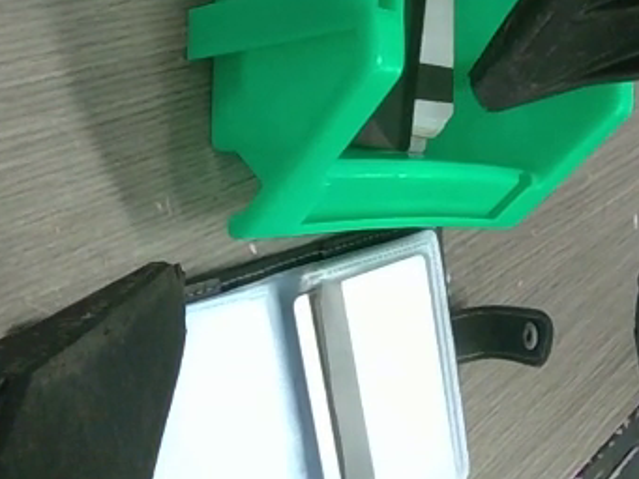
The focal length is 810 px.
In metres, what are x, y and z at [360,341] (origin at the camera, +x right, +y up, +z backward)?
(0.014, -0.032, -0.261)

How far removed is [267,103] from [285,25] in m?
0.02

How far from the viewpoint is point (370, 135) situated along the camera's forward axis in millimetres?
261

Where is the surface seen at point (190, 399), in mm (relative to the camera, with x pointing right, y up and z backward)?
(-34, -43, -229)

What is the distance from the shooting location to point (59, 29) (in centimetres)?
21.1

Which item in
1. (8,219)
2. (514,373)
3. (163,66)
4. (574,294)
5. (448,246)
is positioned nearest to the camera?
(8,219)

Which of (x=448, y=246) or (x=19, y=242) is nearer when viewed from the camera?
(x=19, y=242)

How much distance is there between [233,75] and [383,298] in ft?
0.29

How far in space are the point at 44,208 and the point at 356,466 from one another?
0.12m

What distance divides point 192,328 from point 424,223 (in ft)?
0.26

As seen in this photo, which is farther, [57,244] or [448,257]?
[448,257]

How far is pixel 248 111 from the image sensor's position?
0.22m

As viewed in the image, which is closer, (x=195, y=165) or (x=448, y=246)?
(x=195, y=165)

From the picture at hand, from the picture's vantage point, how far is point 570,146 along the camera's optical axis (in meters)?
0.26

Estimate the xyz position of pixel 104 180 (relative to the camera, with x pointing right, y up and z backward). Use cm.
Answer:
(-5.6, 1.6, -22.1)

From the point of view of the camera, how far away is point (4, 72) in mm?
203

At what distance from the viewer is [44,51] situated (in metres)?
0.21

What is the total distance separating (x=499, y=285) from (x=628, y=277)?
0.12m

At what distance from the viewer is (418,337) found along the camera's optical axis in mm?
276

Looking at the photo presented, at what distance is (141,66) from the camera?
0.743 feet

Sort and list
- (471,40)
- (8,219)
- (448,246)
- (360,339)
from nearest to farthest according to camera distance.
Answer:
(8,219) < (360,339) < (471,40) < (448,246)

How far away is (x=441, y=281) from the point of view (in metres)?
0.29

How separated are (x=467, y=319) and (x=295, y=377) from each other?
0.10 metres
